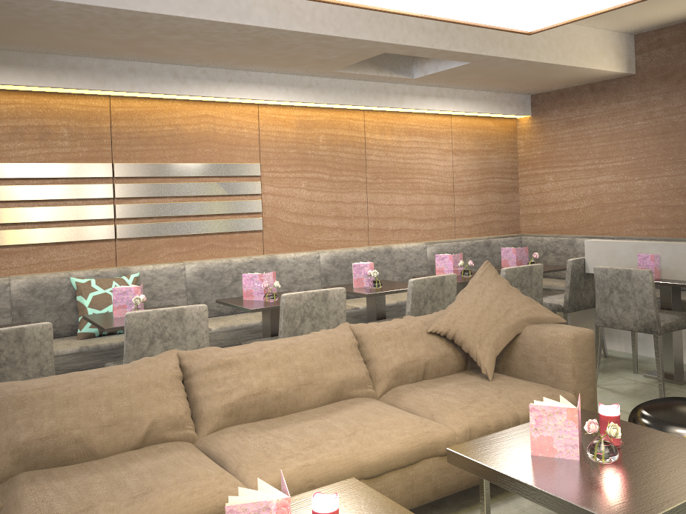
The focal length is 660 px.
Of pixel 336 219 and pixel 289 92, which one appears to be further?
pixel 336 219

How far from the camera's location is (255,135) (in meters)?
4.85

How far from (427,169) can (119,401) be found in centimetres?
399

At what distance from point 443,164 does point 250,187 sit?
1.93 m

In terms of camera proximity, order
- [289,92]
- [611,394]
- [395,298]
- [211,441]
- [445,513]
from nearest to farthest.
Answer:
[211,441], [445,513], [611,394], [289,92], [395,298]

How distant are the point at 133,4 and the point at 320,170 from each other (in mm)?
2317

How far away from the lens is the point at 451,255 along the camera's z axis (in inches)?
186

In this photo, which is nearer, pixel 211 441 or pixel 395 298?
pixel 211 441

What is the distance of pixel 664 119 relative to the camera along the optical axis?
5.08 m

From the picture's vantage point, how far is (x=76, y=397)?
87.4 inches

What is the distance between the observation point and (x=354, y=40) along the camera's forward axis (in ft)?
12.5

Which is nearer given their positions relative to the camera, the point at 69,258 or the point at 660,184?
the point at 69,258

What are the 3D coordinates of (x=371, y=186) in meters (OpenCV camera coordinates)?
(0.24, -0.59, 5.44)

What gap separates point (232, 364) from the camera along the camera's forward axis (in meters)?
2.54

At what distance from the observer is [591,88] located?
5.60 meters

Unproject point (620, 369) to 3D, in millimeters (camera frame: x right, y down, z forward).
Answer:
(1899, 770, 4552)

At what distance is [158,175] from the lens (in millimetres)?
4455

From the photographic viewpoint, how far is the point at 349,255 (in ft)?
16.9

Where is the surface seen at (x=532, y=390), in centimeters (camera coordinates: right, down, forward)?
(79, 56, 280)

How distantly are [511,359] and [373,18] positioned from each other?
2.13 m

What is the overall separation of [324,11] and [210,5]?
0.69 metres

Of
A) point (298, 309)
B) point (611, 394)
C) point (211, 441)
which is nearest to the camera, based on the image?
point (211, 441)

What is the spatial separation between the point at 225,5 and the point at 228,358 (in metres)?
1.87
